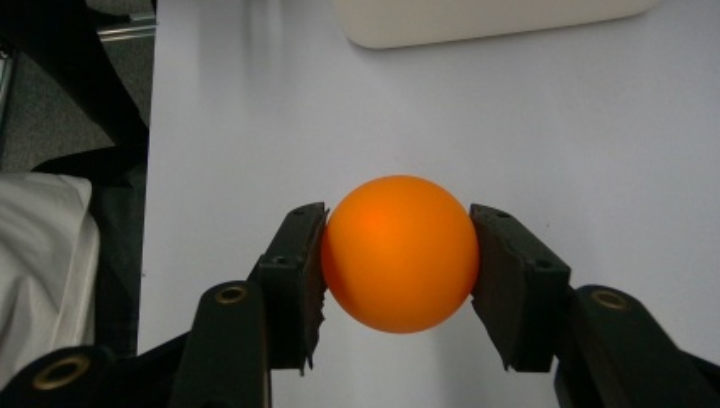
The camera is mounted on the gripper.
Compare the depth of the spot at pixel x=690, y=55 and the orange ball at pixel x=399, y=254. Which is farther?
The spot at pixel x=690, y=55
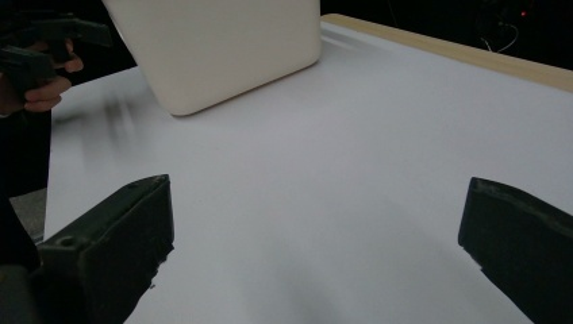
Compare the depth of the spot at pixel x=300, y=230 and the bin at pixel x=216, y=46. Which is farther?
The bin at pixel x=216, y=46
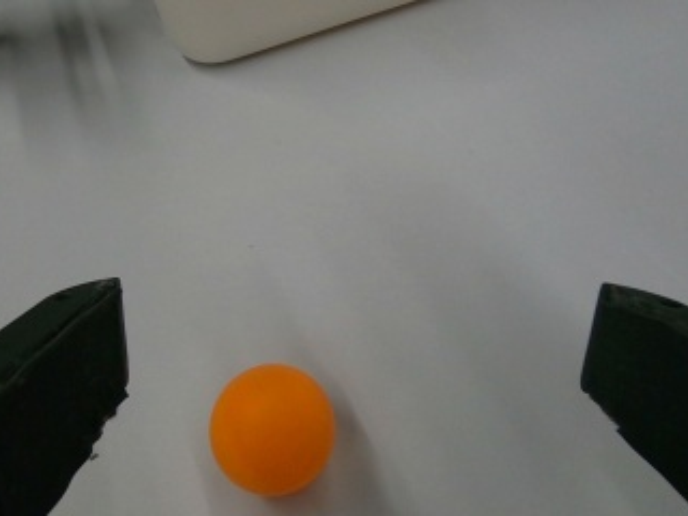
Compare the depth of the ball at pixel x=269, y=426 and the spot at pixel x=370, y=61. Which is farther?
The spot at pixel x=370, y=61
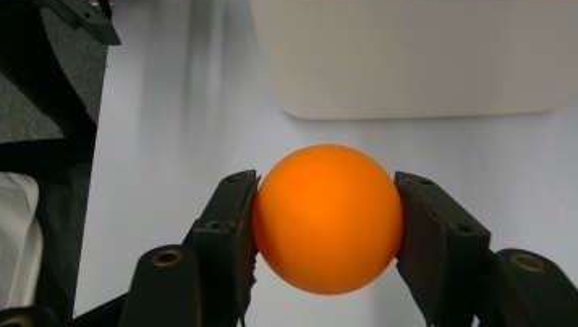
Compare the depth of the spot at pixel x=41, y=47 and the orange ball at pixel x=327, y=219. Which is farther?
The spot at pixel x=41, y=47
